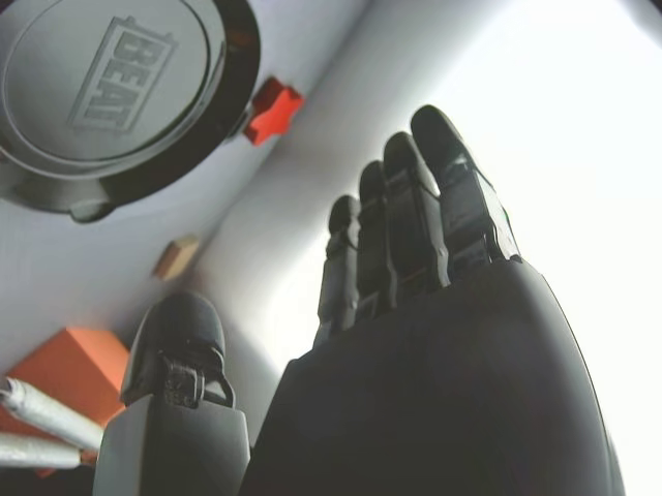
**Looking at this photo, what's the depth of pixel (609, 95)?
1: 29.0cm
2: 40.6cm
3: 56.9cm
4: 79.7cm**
1

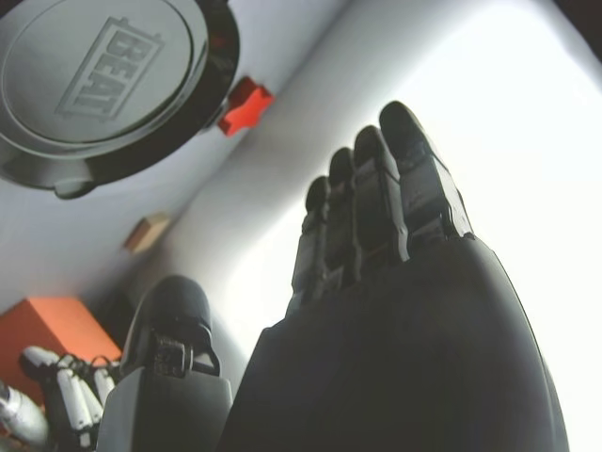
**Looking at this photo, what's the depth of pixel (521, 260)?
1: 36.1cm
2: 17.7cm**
1

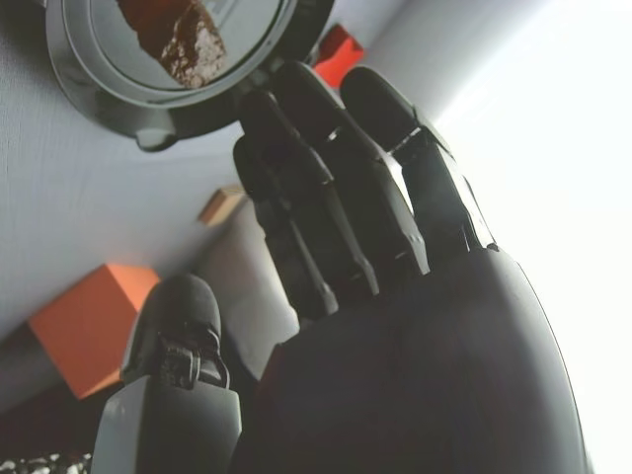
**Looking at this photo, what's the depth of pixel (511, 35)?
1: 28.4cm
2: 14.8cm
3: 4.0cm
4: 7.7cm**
1

